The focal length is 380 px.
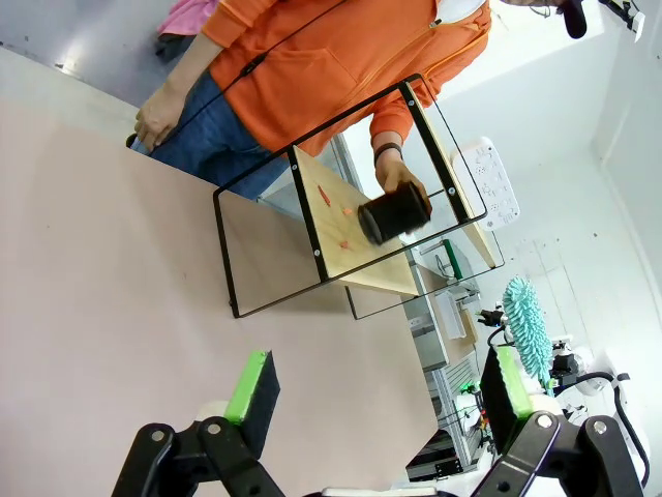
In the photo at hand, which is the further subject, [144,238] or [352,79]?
[352,79]

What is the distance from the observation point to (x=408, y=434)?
865mm

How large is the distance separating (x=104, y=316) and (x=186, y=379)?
12.2cm

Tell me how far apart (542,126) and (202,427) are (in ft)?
10.926

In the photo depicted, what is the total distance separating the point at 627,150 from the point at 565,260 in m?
1.216

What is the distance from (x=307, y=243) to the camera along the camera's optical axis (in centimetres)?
79.6

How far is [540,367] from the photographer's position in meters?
0.823

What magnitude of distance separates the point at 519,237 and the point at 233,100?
11.201 feet

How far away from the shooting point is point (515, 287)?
0.814 meters

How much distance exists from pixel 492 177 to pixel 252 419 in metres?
0.531

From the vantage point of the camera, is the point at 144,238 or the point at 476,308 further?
the point at 476,308

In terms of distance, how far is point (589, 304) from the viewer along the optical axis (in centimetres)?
293.0

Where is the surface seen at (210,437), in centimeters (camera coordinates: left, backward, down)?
(3.6, -9.9, 5.5)

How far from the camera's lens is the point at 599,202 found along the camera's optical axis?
2.956 meters

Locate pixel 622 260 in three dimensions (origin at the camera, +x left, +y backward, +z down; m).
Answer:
(-2.749, -2.784, 0.060)

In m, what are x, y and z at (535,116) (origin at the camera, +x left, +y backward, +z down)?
(-1.622, -2.534, -1.091)

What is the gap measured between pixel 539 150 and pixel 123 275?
3516mm

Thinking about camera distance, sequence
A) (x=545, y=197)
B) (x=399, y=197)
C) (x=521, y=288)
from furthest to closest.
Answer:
(x=545, y=197) → (x=521, y=288) → (x=399, y=197)

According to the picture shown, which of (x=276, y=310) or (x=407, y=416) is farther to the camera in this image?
(x=407, y=416)

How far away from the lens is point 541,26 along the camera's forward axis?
68.99 inches

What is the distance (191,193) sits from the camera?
0.530m

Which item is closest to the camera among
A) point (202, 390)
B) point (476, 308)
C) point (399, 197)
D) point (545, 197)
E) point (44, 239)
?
point (44, 239)

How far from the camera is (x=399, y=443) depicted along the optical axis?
0.802 m
